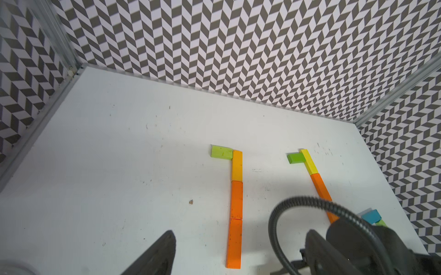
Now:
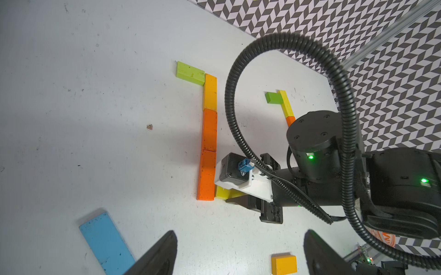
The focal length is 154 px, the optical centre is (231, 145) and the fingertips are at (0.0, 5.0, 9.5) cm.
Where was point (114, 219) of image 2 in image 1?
out of view
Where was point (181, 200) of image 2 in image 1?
[213, 267]
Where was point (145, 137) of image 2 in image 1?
[187, 211]
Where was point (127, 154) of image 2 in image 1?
[174, 227]
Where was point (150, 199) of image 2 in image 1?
[188, 266]
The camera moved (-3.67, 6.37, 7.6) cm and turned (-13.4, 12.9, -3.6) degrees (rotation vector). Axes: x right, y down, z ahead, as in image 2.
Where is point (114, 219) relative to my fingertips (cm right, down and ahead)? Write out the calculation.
Match in image 1: out of view, so can't triangulate
Depth ≈ 21.6 cm
Right of the camera ≈ -16.6 cm
Down from the camera ≈ 9.8 cm
Offset = (right, down, depth) - fingertips = (-16.6, 9.8, 21.6) - (0.0, 5.0, 9.5) = (-16.6, 4.8, 12.1) cm
Would the fingertips close on that exact spot? no
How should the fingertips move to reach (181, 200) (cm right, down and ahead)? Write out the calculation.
Match in image 1: (213, 267)
Lens distortion: small, but non-square pixels can throw off triangulation
Depth ≈ 26.8 cm
Right of the camera ≈ -8.8 cm
Down from the camera ≈ 8.9 cm
Offset = (right, down, depth) - fingertips = (-8.8, 8.9, 26.8) - (0.0, 5.0, 9.5) = (-8.8, 3.9, 17.3) cm
Would the fingertips close on that exact spot? no
